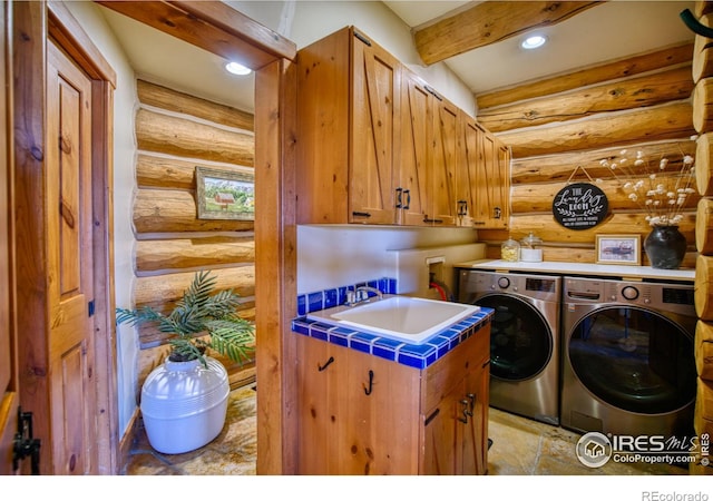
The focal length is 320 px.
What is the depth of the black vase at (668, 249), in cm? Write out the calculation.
Edge pixels: (665, 224), (665, 269)
Real size ≈ 30.2 cm
Apparent size = 269 - 224 = 45 px
Distance from the camera = focal length * real size / apparent size = 320 * 30.2 / 45 = 214.8 cm
